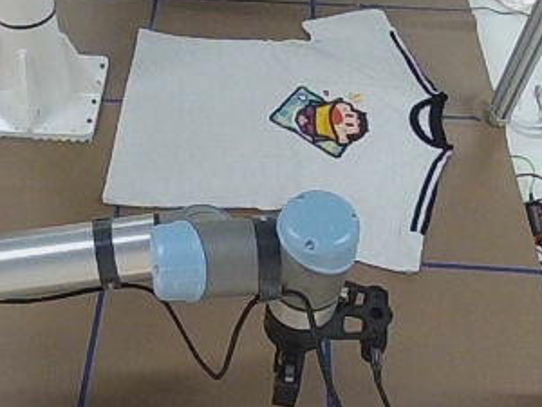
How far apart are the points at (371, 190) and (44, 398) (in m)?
0.738
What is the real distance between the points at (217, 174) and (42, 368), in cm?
52.6
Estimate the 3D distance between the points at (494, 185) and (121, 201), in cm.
74.6
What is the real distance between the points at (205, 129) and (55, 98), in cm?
33.0
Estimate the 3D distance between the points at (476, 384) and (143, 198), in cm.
68.7
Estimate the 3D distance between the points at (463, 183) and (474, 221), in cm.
9.9
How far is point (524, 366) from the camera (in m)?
1.114
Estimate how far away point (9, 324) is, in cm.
115.3
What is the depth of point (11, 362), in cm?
111.4
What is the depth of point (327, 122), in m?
1.446
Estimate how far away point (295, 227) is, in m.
0.595
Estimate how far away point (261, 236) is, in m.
0.613
